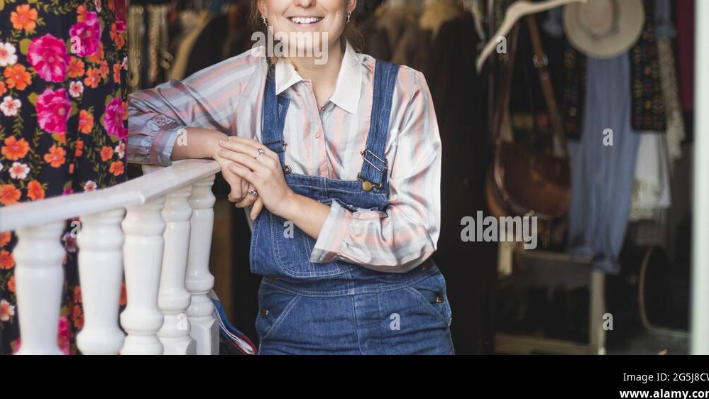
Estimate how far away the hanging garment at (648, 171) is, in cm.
348.4
